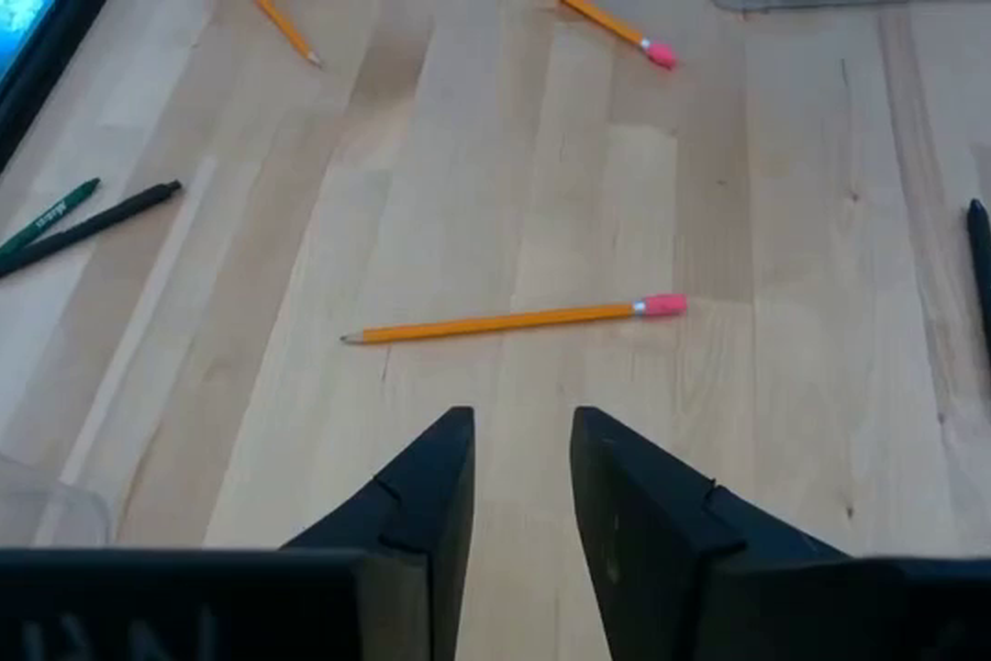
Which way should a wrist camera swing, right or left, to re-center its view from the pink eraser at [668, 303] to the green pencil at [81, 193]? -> Left
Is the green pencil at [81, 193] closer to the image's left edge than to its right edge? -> Yes
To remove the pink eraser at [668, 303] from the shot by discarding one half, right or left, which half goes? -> Right
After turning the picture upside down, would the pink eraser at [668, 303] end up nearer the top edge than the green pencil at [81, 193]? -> Yes
